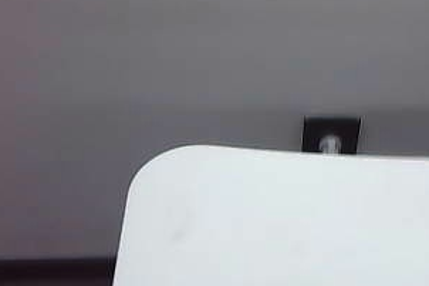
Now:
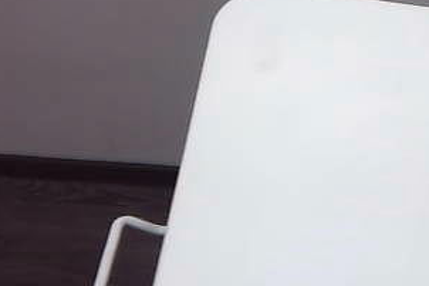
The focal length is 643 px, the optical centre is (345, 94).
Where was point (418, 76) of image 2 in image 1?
[317, 231]
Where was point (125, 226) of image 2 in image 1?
out of view
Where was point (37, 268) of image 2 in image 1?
out of view
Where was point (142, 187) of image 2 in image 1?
[75, 280]
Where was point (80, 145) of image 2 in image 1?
[9, 247]
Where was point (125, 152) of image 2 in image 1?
[56, 250]
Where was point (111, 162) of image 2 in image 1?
[42, 260]
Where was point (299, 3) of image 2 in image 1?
[209, 163]
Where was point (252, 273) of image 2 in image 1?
out of view
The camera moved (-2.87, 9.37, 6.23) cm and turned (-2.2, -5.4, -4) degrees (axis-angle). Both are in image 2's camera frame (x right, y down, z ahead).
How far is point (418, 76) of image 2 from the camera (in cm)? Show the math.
In image 1: (317, 231)
Lens distortion: small
Without the rotation = (317, 231) rotated by (2.2, 5.4, 4) degrees = (369, 205)
Parallax in y = 205 − 76 = 129 px
Pixels from centre = 205 − 94 = 111 px
Depth = (focal length × move down − pixels from centre × move ahead) / parallax = (643 × 9.37 − 111 × 6.23) / 129 = (6024.91 − 691.53) / 129 = 5333.38 / 129 = 41.3 cm
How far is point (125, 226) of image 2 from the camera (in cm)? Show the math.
In image 1: out of view, so can't triangulate
Depth ≈ 35.4 cm
